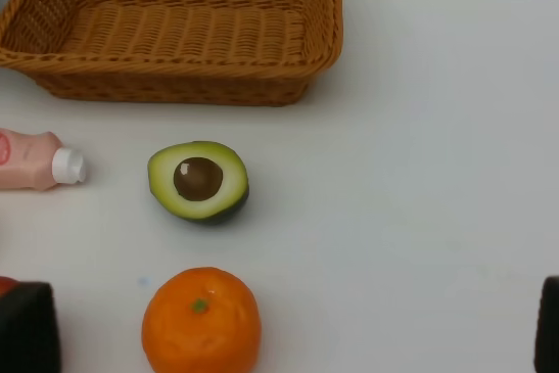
- the tangerine up/down from approach axis (gripper frame): down by 15.1 cm
- the pink bottle lateral offset from jaws: left by 21.3 cm
- the tan basket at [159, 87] left/right of gripper: left
